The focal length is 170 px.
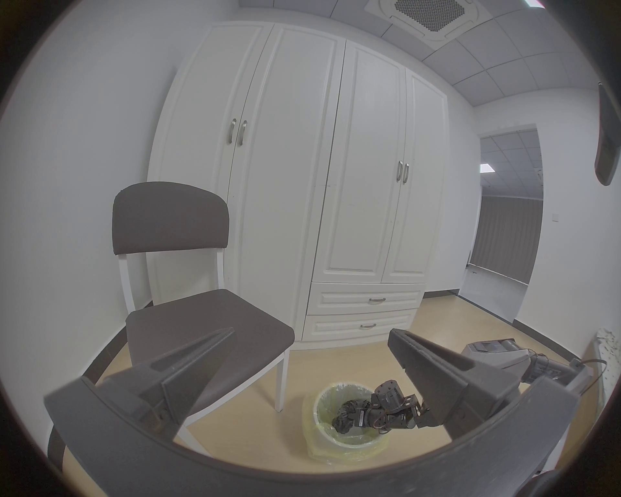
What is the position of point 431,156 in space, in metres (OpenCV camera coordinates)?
(0.711, -0.548, 0.772)

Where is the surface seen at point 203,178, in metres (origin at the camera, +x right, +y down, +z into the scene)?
(-0.432, -0.288, 0.577)

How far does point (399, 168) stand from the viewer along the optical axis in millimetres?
747

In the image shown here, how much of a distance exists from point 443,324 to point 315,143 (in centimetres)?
178.3

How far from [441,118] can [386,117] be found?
0.497 meters

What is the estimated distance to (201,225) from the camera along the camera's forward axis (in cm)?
49.2

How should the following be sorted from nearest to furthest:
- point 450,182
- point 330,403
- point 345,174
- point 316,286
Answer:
point 330,403 → point 345,174 → point 316,286 → point 450,182

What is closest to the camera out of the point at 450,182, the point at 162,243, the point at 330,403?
the point at 162,243

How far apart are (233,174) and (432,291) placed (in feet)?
7.796

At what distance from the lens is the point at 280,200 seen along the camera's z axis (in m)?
0.671

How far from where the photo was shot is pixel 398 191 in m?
0.778

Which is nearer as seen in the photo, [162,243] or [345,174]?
[162,243]

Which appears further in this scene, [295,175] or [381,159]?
[381,159]

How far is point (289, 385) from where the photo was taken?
0.643 metres

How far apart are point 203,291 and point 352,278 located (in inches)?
28.28

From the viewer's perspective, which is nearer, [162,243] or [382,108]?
[162,243]

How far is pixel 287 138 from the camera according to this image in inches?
24.12

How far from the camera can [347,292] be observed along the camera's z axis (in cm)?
84.1

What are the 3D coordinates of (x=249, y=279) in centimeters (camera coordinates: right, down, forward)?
(-27.2, 13.3, 71.9)

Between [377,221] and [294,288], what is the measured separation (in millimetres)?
517

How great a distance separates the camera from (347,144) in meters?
0.670

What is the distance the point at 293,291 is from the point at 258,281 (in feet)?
0.550

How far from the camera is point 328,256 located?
0.776 meters
